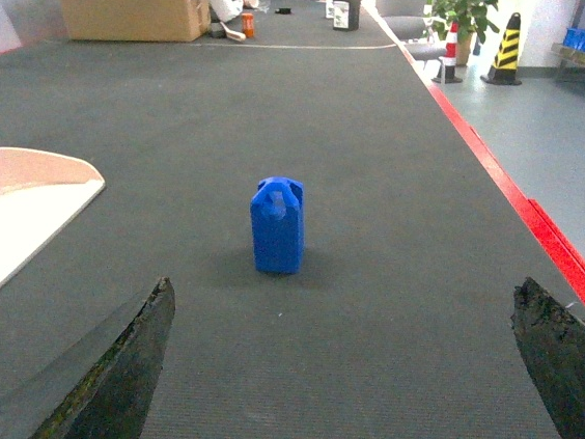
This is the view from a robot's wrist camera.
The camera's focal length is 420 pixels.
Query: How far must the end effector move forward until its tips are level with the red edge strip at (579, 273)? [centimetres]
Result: 25.7
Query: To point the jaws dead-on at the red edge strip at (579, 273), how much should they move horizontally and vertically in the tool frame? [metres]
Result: 0.274 to the right, then 0.210 down
